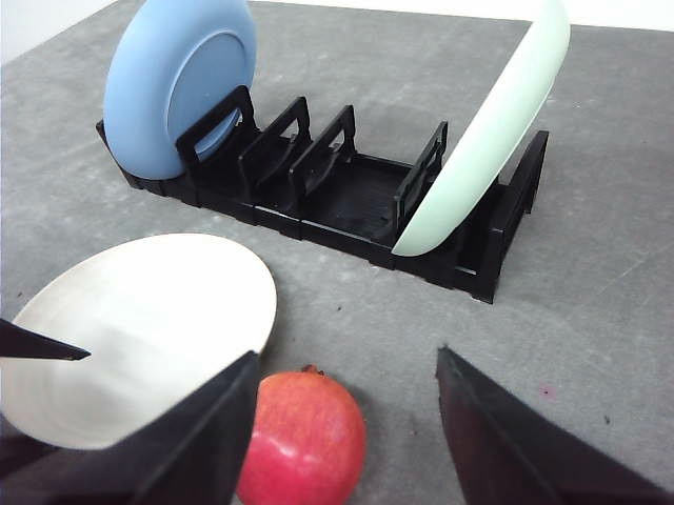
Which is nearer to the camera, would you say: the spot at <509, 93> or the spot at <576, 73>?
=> spot at <509, 93>
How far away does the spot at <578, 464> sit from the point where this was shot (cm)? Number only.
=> 7.3
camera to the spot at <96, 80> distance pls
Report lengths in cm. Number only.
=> 68.8
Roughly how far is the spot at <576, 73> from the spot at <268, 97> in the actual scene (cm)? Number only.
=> 36.7
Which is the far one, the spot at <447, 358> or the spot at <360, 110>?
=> spot at <360, 110>
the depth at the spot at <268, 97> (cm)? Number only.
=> 60.1
